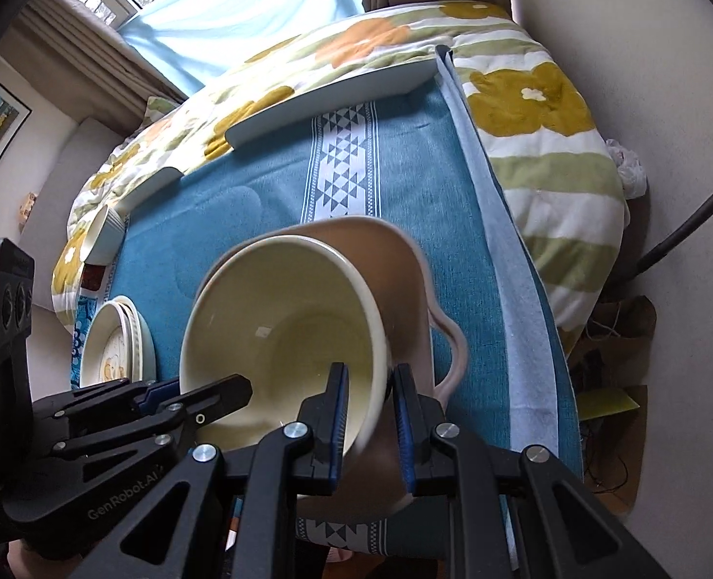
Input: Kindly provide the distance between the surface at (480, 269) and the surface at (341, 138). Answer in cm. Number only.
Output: 18.6
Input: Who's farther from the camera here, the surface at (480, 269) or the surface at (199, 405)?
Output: surface at (480, 269)
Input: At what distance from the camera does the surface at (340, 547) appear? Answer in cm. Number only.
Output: 14.5
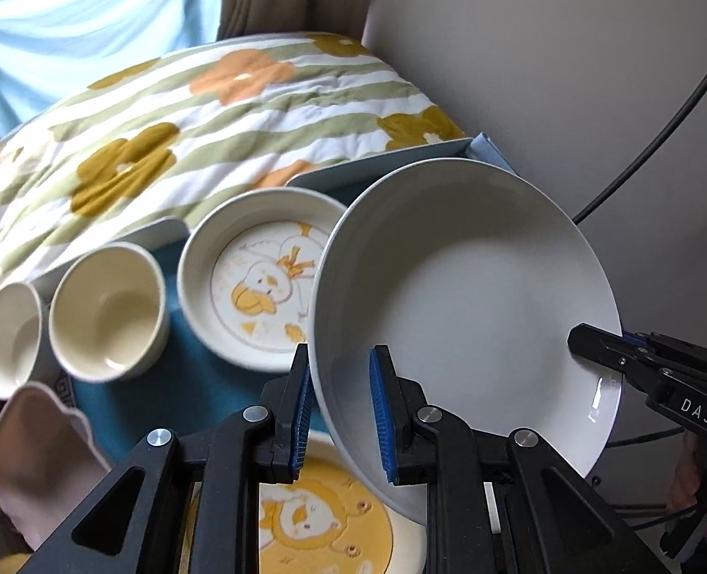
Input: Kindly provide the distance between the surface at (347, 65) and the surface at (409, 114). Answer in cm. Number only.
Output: 27.8
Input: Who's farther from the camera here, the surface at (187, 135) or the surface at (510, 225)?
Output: surface at (187, 135)
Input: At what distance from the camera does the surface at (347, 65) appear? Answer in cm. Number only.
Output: 77.8
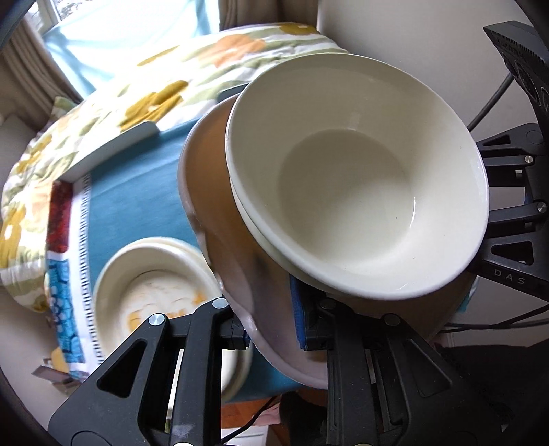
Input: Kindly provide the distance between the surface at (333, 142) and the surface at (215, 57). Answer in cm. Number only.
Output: 85.8
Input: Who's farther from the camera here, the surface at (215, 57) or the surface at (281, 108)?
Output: surface at (215, 57)
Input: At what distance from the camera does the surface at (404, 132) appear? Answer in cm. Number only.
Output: 10.2
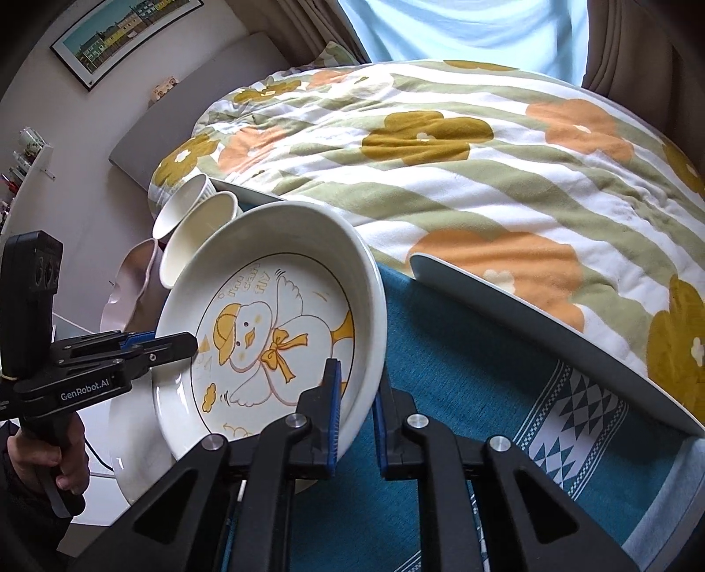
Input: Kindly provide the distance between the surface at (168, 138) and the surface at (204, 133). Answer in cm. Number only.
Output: 24.6
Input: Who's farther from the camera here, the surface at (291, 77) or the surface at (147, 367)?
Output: surface at (291, 77)
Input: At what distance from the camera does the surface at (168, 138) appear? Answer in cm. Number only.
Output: 87.3
